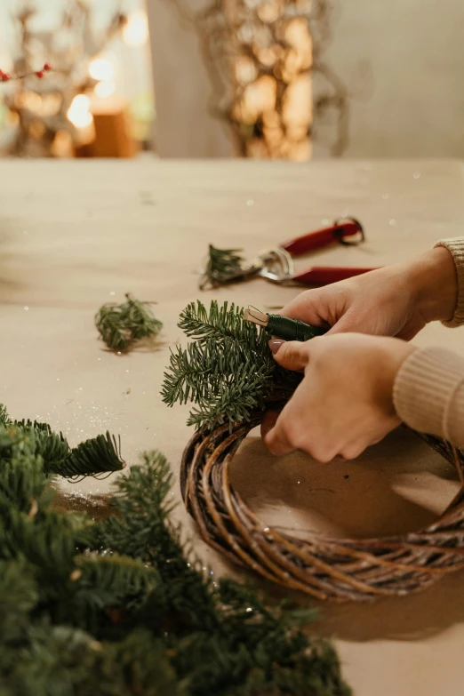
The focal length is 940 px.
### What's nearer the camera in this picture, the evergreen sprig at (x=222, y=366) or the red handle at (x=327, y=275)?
the evergreen sprig

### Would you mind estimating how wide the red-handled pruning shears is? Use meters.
about 0.048 m

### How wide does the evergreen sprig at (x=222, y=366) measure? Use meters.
about 0.088 m

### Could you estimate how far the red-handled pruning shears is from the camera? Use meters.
about 1.018 m

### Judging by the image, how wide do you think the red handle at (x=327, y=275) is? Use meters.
about 0.019 m

